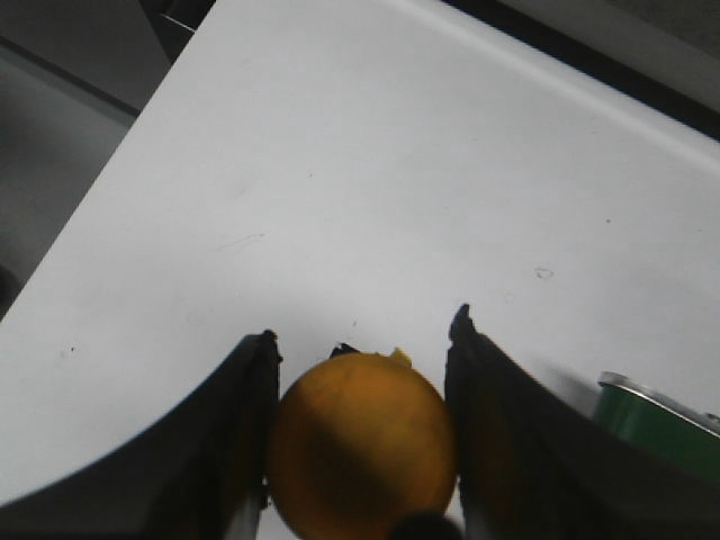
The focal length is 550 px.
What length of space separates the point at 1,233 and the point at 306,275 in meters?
0.967

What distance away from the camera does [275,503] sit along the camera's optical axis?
0.112 m

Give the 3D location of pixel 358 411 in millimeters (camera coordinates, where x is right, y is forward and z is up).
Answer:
(-1, 110, -33)

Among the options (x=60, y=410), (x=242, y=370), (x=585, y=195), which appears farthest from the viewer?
(x=585, y=195)

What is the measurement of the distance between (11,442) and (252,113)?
0.200 metres

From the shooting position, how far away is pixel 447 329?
28.6 cm

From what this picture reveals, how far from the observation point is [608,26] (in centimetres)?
29.2

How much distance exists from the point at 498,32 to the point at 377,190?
0.392ft

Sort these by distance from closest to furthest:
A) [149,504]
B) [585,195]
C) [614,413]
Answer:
[149,504]
[614,413]
[585,195]

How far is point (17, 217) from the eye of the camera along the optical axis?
1.028m

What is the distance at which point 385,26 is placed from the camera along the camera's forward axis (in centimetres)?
31.8

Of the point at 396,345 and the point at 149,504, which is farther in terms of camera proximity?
the point at 396,345

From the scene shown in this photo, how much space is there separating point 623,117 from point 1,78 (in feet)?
3.792

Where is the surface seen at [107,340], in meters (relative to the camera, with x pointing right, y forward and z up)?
(-0.125, 0.273, -0.047)

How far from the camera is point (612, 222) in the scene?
0.302 m

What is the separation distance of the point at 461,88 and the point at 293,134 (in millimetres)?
99

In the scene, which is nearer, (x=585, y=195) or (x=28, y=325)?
(x=28, y=325)

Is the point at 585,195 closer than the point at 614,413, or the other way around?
the point at 614,413

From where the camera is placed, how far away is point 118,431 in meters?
0.265

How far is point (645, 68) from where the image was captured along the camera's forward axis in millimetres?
308

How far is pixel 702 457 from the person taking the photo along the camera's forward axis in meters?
0.214

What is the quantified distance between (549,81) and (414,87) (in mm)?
78

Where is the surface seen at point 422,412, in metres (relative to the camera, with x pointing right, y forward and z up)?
(0.012, 0.112, -0.034)
